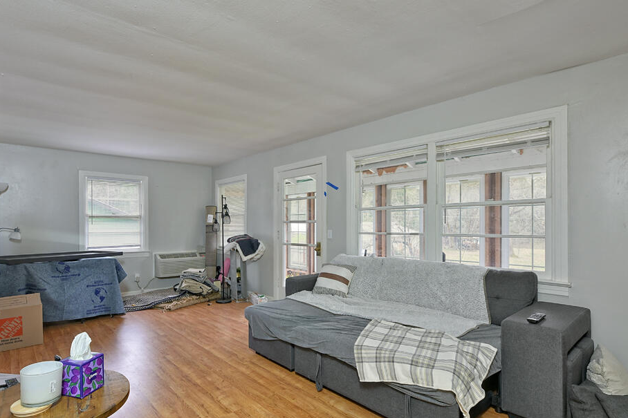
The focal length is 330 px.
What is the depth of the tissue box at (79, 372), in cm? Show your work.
Edges: (102, 353), (63, 395)
Physical span ≈ 22.7 cm
Span in pixels = √((102 - 63)² + (395 - 353)²) = 57 px
Depth = focal length · physical span / span in pixels = 330 · 22.7 / 57 = 131.4 cm
